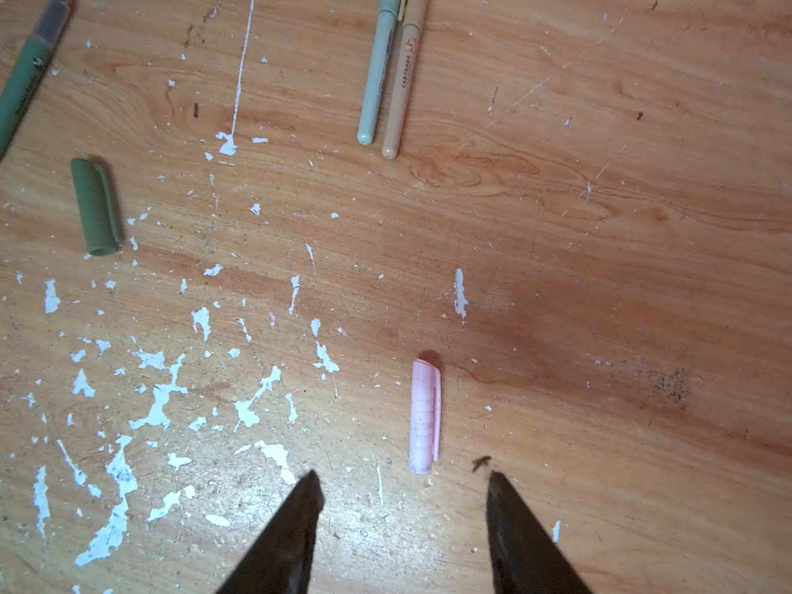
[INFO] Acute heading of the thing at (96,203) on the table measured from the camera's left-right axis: 74 deg
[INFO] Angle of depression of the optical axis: 84 deg
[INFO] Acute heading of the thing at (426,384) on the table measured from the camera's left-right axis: 87 deg
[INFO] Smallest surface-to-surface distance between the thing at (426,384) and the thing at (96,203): 8in
